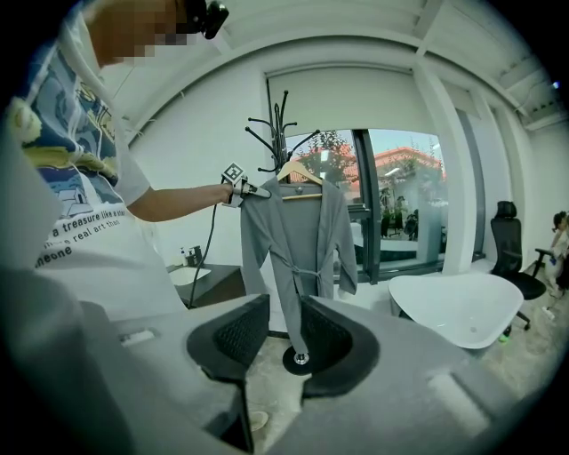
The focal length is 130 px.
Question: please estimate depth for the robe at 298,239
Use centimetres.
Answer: 55.0

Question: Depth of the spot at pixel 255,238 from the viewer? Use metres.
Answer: 0.516

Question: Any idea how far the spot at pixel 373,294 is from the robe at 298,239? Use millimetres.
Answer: 869

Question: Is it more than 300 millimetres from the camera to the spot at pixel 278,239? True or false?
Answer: True

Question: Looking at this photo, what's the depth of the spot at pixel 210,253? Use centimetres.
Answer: 102.4

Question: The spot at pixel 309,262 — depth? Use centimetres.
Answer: 55.4

